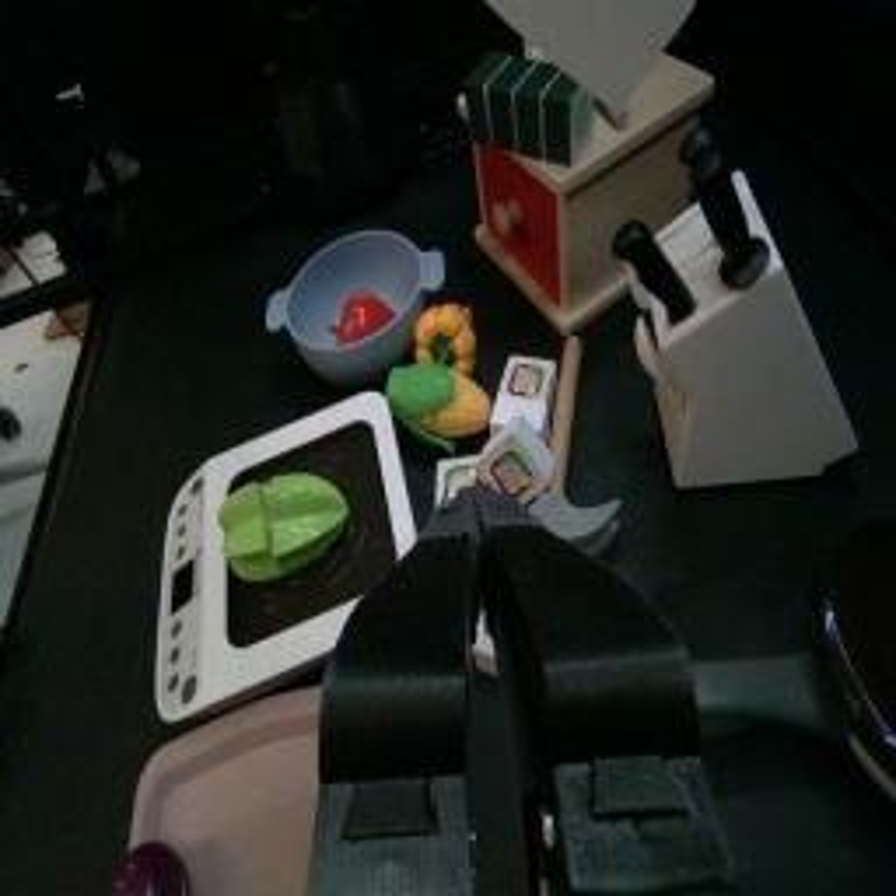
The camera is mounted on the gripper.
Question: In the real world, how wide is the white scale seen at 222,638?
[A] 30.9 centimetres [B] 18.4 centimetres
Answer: [B]

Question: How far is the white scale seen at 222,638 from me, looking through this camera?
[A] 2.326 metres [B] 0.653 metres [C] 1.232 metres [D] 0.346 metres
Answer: [D]

